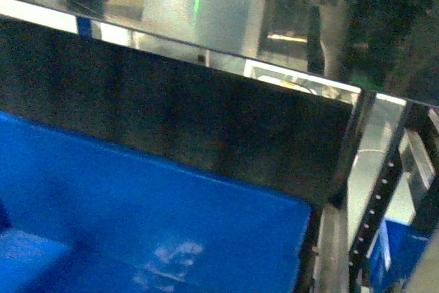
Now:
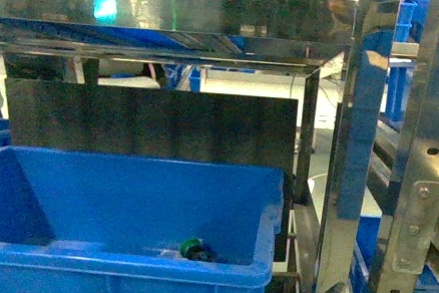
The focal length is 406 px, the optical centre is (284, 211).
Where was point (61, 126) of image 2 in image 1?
[23, 87]
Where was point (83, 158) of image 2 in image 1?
[46, 136]
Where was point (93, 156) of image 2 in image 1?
[59, 136]
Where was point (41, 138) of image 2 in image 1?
out of view
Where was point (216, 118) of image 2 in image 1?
[232, 114]
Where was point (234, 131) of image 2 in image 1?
[253, 136]
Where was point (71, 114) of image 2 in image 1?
[36, 73]
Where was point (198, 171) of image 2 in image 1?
[196, 183]
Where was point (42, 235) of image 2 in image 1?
out of view
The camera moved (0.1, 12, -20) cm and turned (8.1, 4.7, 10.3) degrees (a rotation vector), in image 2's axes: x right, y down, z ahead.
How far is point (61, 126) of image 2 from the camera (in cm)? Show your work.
Same point in image 1: (23, 87)
Lens distortion: small
Corrected for the turn = (23, 87) rotated by (-8.1, -4.7, -10.3) degrees = (-33, 194)
Shift in x = -33 - 61 = -94 px
Pixels from centre = -33 - 284 = -317 px
Depth = (focal length · move right - pixels from centre · move ahead) / shift = (406 · 0.1 - (-317) · (-20)) / (-94) = (40.6 - 6340) / (-94) = -6299.4 / (-94) = 67.0 cm
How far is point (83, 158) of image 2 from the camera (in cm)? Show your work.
Same point in image 1: (46, 136)
Lens distortion: small
Corrected for the turn = (46, 136) rotated by (-8.1, -4.7, -10.3) degrees = (-4, 240)
Shift in x = -4 - 83 = -87 px
Pixels from centre = -4 - 284 = -288 px
Depth = (focal length · move right - pixels from centre · move ahead) / shift = (406 · 0.1 - (-288) · (-20)) / (-87) = (40.6 - 5760) / (-87) = -5719.4 / (-87) = 65.7 cm
